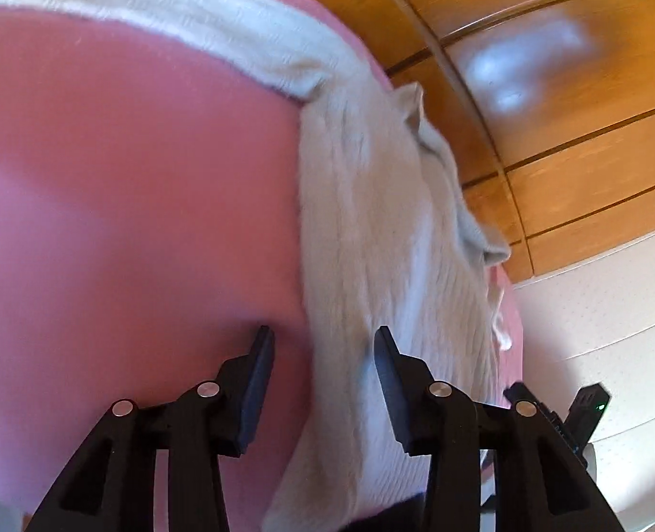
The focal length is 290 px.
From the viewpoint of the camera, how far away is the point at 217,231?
0.461 ft

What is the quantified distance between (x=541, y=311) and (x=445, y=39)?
1142 millimetres

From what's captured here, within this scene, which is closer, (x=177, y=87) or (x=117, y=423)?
(x=117, y=423)

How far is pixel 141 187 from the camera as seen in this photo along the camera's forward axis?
11.3 centimetres

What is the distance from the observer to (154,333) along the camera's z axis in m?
0.102

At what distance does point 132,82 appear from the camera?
0.115 meters

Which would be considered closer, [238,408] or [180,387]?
[238,408]

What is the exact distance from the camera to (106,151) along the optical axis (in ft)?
0.332

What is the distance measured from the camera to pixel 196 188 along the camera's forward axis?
0.137m

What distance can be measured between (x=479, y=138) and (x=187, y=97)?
714mm

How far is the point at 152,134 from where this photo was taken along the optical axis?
0.123 meters

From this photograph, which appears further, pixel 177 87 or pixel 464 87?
pixel 464 87

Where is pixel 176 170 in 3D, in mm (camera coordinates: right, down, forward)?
(-76, -48, 130)

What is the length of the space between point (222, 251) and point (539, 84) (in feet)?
2.486

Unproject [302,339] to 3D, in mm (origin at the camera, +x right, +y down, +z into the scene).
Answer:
(-13, 39, 155)

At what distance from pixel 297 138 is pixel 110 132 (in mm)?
143

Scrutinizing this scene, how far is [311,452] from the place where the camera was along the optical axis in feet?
0.431

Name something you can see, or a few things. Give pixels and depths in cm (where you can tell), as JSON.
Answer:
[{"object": "sweater", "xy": [373, 239]}, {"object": "white wall", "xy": [612, 306]}, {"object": "pink sheet", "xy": [110, 229], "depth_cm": 9.8}]
